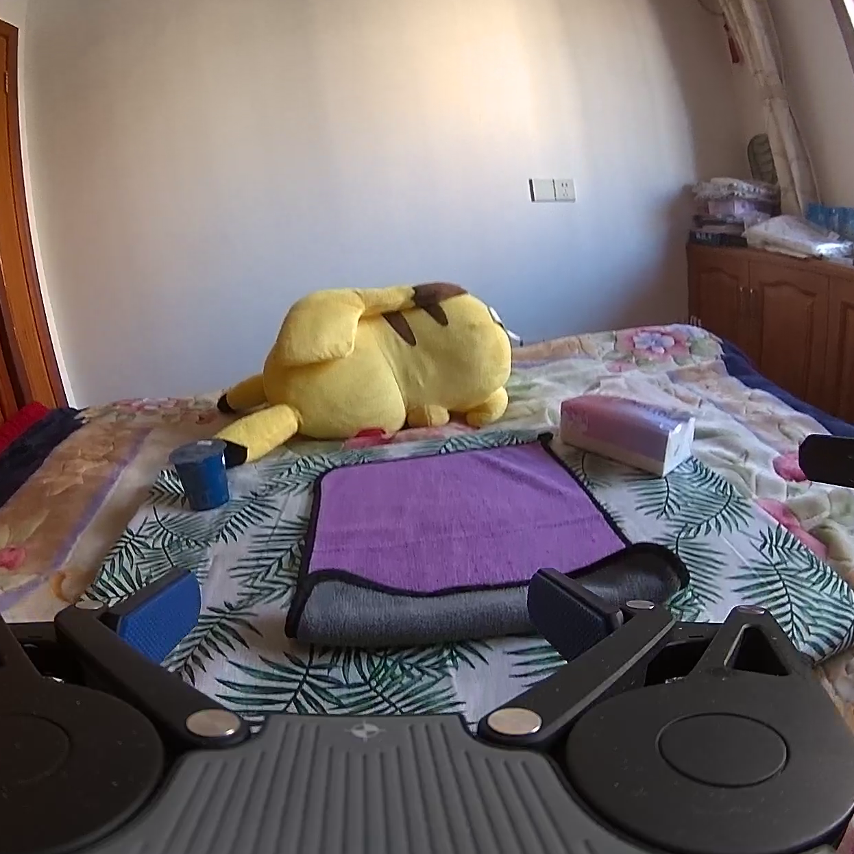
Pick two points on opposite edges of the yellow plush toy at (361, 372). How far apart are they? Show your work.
Physical size: about 21.4 cm
Endpoints: (348, 289), (370, 429)
Size in pixels = sqrt((370 - 348)^2 + (429 - 289)^2) = 142 px
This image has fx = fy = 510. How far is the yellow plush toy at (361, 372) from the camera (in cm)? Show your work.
Depth = focal length * physical size / size in pixels = 510 * 21.4 / 142 = 76.9 cm
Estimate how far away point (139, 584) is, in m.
0.436
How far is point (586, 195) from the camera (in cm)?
153.6
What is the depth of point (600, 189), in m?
1.522
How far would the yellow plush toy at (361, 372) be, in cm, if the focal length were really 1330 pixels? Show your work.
Depth = focal length * physical size / size in pixels = 1330 * 21.4 / 142 = 200.4 cm
